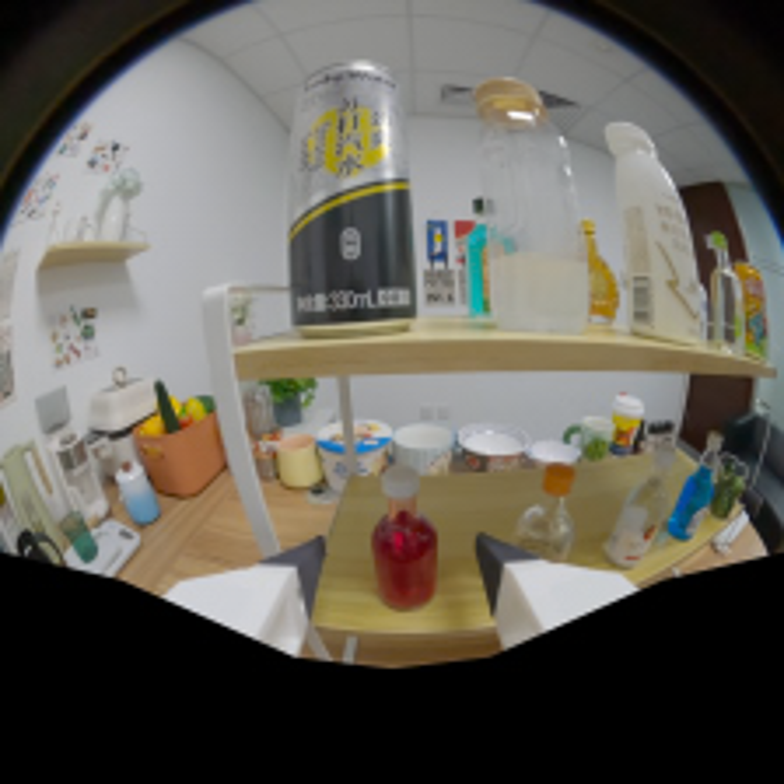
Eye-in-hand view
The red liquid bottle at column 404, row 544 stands 96 mm high.
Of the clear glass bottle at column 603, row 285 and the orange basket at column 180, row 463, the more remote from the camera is the orange basket.
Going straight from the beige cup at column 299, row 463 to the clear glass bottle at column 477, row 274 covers 472 mm.
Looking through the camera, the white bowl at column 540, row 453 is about 589 mm away.
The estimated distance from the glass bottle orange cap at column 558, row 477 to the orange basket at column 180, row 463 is 615 mm.
